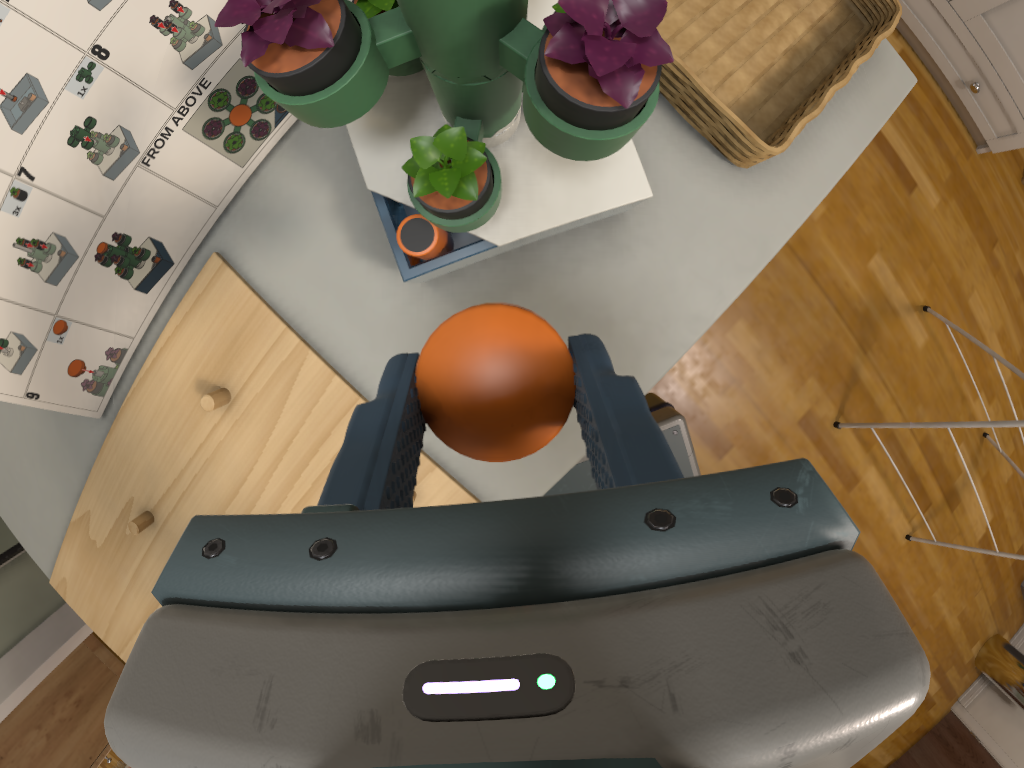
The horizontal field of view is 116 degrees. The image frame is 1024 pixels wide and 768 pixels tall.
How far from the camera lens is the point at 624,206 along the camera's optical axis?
326 millimetres

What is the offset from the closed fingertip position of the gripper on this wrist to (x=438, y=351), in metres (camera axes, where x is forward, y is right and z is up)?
(-0.019, -0.016, 0.005)

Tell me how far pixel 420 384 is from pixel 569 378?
44 mm

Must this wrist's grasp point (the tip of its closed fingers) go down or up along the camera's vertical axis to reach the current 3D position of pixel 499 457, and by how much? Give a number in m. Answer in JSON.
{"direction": "down", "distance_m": 0.026}

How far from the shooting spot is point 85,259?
0.299 m

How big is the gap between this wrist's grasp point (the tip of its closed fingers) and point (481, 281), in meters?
0.241

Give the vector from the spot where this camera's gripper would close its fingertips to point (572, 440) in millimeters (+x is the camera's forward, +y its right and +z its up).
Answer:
(253, 55, -51)

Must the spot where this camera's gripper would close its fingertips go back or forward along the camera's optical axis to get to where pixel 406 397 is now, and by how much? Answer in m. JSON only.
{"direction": "back", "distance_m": 0.029}

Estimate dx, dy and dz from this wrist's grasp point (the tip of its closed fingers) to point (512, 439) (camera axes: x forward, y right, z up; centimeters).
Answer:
(-1.5, 0.5, -2.1)

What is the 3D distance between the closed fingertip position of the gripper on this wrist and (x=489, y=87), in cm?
13.1

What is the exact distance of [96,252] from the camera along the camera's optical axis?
304 millimetres

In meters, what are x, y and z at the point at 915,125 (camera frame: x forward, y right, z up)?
(1.057, 1.229, 0.787)

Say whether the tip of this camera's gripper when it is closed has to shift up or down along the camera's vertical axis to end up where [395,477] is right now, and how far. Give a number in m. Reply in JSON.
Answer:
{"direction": "down", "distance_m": 0.026}

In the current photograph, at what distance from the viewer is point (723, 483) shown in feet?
0.244

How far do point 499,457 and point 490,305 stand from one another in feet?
0.148

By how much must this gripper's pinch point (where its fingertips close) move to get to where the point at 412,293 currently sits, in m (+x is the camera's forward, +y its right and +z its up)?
(0.229, -0.074, 0.067)

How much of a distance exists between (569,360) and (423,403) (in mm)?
45

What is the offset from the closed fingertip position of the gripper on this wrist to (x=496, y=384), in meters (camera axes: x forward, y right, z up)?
(-0.020, 0.001, -0.004)

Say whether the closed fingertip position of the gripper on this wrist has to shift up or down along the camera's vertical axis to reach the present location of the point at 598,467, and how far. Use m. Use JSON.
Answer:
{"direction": "down", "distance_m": 0.023}

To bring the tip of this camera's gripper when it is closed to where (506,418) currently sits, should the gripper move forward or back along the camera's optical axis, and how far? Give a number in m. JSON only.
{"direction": "back", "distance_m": 0.018}
